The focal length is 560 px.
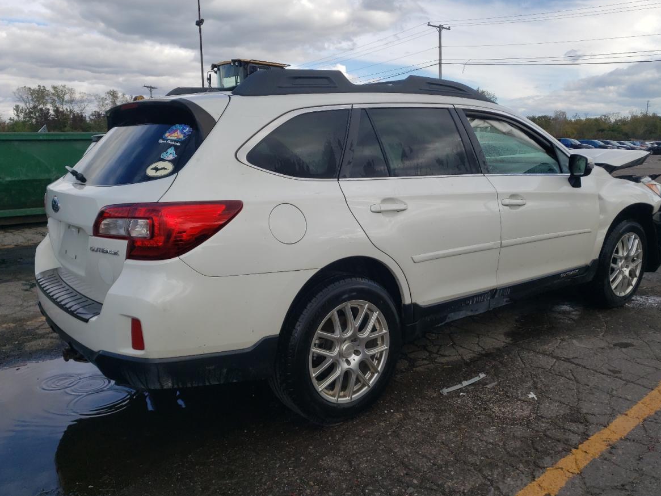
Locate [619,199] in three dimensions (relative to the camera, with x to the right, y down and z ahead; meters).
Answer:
(2.39, -0.40, 4.61)

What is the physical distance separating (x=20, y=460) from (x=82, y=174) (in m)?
1.51

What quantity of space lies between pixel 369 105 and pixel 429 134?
1.60 feet

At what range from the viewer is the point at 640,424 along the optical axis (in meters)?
2.96

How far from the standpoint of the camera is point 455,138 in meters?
3.70

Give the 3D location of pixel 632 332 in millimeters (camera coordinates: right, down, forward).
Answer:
(2367, 664, 4363)

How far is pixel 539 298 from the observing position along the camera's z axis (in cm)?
540

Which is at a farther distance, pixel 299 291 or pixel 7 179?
pixel 7 179

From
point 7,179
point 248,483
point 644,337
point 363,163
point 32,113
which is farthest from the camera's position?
point 32,113

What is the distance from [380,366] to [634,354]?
79.1 inches

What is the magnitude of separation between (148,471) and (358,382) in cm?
117

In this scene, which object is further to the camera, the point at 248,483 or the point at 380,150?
the point at 380,150

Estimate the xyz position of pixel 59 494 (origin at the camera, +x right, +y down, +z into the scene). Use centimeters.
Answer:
(-121, 110, 253)

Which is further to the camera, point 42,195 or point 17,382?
point 42,195

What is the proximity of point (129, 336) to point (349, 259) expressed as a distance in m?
1.16

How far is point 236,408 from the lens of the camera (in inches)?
131

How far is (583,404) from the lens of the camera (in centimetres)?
321

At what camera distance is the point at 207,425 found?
3123 millimetres

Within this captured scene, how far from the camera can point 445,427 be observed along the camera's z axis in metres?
3.01

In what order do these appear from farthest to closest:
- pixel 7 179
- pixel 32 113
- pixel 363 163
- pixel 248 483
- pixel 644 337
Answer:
pixel 32 113, pixel 7 179, pixel 644 337, pixel 363 163, pixel 248 483

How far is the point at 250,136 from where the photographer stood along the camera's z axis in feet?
9.21

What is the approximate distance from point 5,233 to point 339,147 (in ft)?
25.7

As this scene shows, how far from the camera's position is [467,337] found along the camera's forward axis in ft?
14.3
